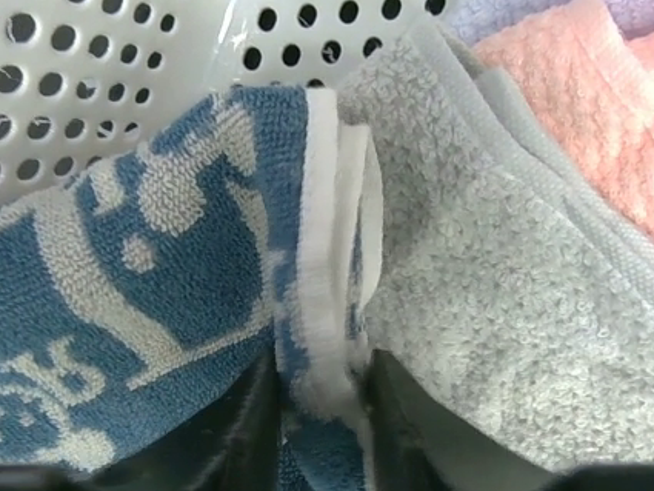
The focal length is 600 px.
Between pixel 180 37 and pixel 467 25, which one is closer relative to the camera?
pixel 467 25

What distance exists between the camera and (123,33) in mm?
165

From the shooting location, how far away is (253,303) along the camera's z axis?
0.426 ft

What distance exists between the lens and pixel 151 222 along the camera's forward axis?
120 mm

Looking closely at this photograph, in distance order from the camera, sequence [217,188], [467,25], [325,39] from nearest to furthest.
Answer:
[217,188], [467,25], [325,39]

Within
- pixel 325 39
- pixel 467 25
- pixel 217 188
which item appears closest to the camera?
pixel 217 188

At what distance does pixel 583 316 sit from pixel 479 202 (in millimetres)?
35

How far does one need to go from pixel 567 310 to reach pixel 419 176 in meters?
0.043

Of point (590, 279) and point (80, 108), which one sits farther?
point (80, 108)

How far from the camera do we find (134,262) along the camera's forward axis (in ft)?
0.403

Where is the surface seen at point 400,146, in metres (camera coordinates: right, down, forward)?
(0.015, -0.020, 0.124)

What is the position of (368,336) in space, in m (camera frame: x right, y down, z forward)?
(0.010, 0.021, 0.140)

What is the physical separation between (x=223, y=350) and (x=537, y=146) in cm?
7.9

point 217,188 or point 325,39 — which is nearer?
point 217,188

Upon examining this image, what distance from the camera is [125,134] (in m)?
0.188

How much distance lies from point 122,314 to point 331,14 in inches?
4.28

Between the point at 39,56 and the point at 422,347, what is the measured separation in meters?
0.113

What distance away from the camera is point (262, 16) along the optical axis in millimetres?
188

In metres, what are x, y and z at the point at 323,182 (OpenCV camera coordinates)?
(-0.001, -0.011, 0.111)

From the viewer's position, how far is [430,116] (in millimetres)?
120

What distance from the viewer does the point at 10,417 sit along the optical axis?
13.7 centimetres

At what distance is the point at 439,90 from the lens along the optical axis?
0.119 m

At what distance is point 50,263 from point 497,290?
0.309 ft
